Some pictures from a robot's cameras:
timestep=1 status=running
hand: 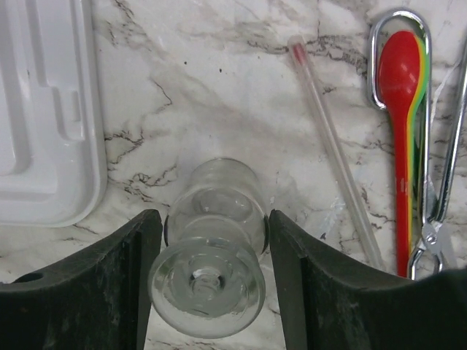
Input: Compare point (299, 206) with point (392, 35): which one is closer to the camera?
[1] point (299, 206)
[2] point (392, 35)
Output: [2] point (392, 35)
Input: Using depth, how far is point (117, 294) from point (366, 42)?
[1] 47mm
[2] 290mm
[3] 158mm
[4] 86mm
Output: [3] 158mm
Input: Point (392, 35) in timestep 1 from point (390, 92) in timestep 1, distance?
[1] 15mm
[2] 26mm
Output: [2] 26mm
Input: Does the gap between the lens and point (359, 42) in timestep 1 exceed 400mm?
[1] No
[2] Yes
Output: [1] No
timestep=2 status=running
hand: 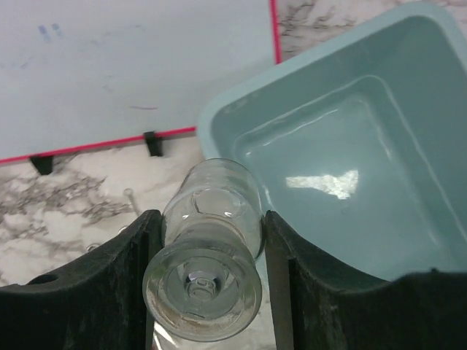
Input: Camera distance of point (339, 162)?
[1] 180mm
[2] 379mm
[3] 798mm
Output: [2] 379mm
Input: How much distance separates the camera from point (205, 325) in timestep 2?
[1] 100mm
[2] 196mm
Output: [1] 100mm
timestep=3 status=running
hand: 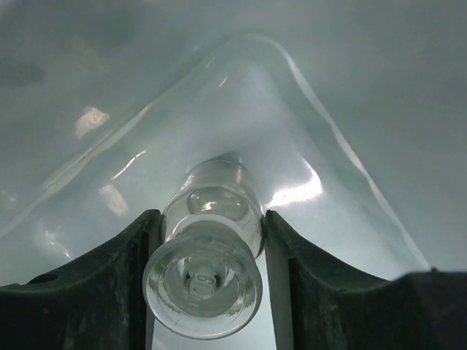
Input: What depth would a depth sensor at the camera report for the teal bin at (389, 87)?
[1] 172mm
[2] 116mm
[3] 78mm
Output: [1] 172mm
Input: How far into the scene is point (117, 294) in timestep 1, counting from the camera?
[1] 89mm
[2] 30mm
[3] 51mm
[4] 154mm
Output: [1] 89mm
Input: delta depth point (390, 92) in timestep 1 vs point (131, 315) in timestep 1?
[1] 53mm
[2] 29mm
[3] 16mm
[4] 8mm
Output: [1] 53mm
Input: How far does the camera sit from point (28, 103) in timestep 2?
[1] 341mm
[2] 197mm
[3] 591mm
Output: [1] 341mm
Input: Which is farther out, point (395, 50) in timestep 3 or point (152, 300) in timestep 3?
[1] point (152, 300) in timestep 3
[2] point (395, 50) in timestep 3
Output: [2] point (395, 50) in timestep 3
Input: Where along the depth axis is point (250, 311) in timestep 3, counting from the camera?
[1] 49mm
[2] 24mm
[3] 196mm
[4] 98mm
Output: [4] 98mm
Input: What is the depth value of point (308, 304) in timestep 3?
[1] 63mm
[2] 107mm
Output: [1] 63mm
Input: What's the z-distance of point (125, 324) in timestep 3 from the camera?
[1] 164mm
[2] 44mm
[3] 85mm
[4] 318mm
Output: [3] 85mm
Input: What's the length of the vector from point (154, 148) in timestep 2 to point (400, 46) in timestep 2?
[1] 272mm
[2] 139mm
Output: [1] 272mm
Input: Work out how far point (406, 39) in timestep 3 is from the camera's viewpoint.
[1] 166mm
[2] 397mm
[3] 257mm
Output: [1] 166mm
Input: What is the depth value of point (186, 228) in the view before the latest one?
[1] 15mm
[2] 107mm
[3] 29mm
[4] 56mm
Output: [2] 107mm
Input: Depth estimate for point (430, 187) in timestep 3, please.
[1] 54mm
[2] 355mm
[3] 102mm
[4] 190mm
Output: [4] 190mm
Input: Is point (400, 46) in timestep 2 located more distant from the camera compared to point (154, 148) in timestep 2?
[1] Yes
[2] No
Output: [2] No
